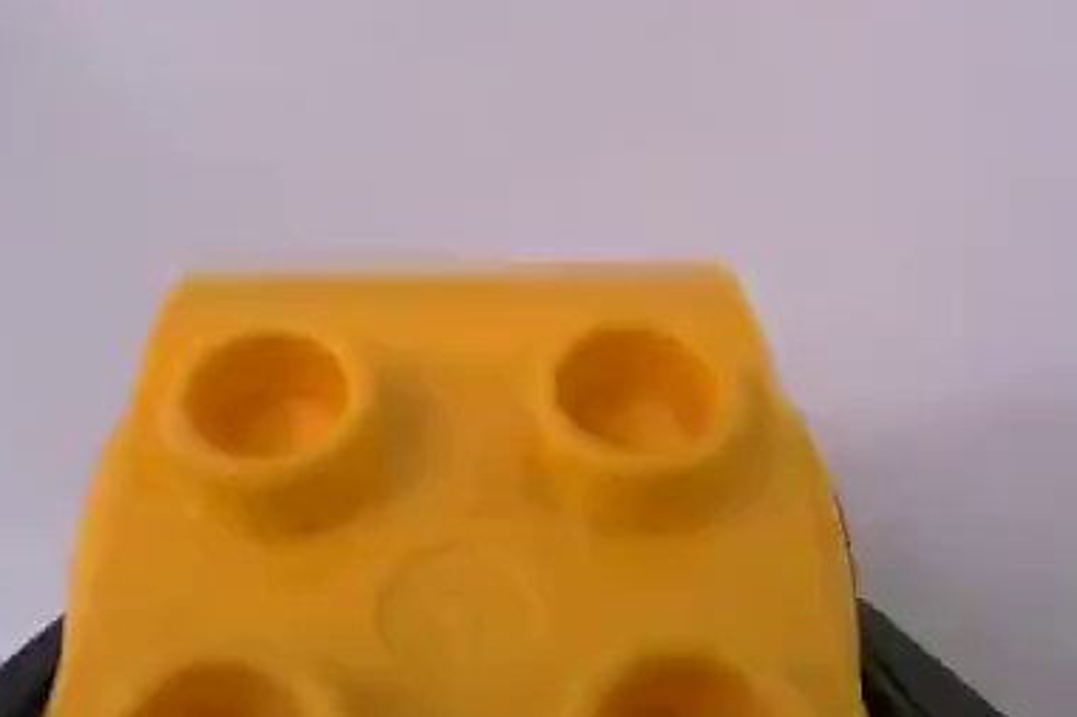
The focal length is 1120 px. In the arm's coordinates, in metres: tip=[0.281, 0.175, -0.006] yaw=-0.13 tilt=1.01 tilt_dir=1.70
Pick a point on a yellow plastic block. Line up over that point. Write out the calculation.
Yellow plastic block: at (463, 588)
Where the gripper would land: (476, 667)
Error right in the image ≈ 0.013 m
Error up in the image ≈ -0.001 m
Image right, in the arm's axes = (cos(yaw), sin(yaw)) = (cos(-0.13), sin(-0.13)) = (0.992, -0.130)
Image up, in the arm's axes = (-sin(yaw), cos(yaw)) = (0.130, 0.992)
Move = error right × image right + error up × image up = 0.013 × (0.992, -0.130) + (-0.001) × (0.130, 0.992) = (0.013, -0.003) m
Goal = tip + move = (0.281, 0.175) + (0.013, -0.003) = (0.294, 0.172) m
Distance to move = √(0.013² + (-0.003)²) = 0.013 m
Lined up before moving (within 0.02 m)? 0.013 < 0.02, so yes
